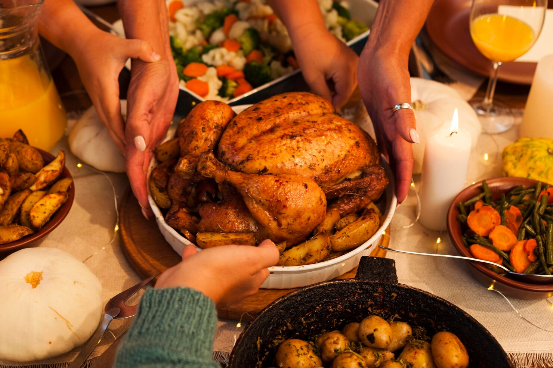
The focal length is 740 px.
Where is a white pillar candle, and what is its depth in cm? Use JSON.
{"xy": [443, 172], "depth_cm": 102.9}
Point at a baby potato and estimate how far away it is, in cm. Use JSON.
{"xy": [418, 355], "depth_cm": 83.3}
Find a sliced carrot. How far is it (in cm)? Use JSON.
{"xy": [483, 220], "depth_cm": 98.3}
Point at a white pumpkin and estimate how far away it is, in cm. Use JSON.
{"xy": [96, 142], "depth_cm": 113.4}
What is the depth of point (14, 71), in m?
1.078
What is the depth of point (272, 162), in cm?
92.9
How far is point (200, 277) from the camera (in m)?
0.776
